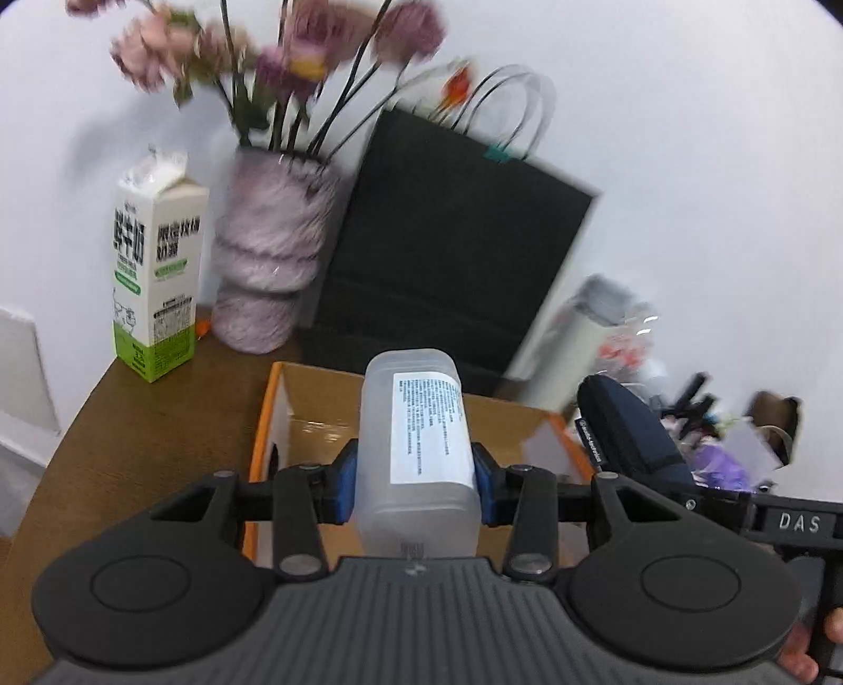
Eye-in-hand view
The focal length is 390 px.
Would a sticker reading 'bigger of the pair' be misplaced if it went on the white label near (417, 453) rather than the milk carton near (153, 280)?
yes

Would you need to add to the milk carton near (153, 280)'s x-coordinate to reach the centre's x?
yes

